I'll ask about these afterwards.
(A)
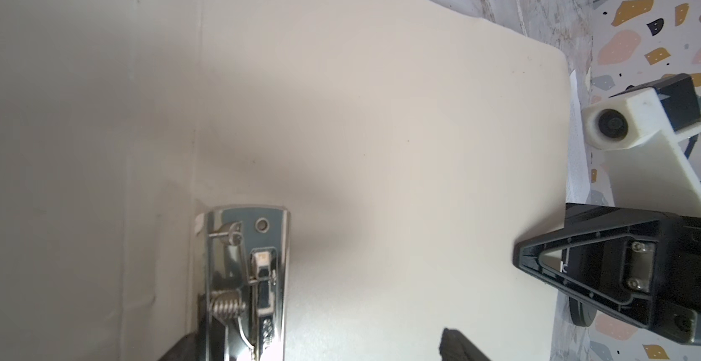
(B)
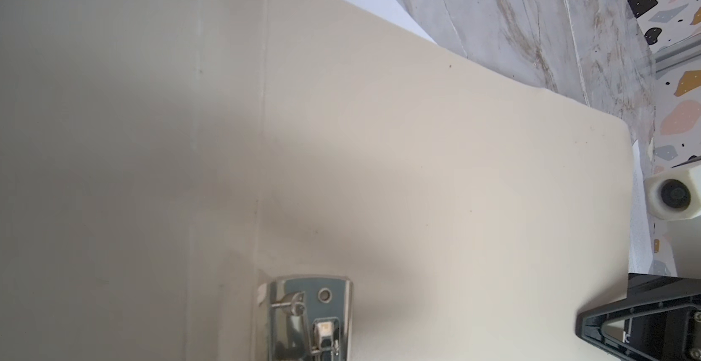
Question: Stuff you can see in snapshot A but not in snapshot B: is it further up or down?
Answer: Down.

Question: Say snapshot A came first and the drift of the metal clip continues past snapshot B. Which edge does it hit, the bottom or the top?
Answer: The bottom.

